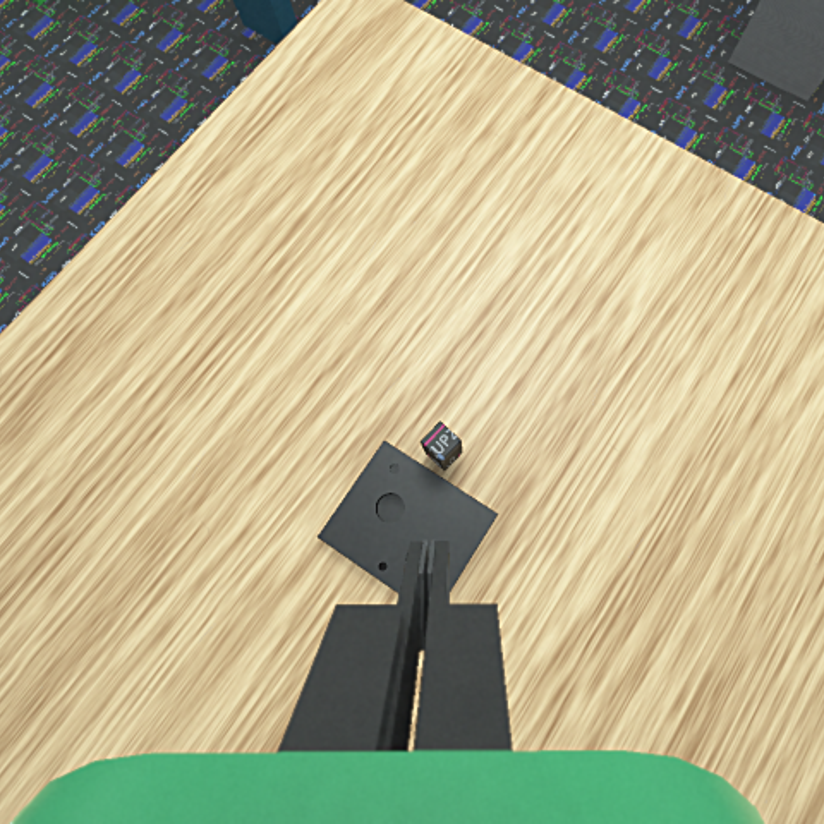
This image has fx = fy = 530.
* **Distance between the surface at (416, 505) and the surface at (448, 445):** 6.0 centimeters
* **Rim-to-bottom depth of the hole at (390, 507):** 0.8 centimeters
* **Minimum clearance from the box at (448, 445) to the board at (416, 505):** 0.5 centimeters
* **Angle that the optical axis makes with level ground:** 74°
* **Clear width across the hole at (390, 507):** 2.2 centimeters
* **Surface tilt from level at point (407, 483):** 1°
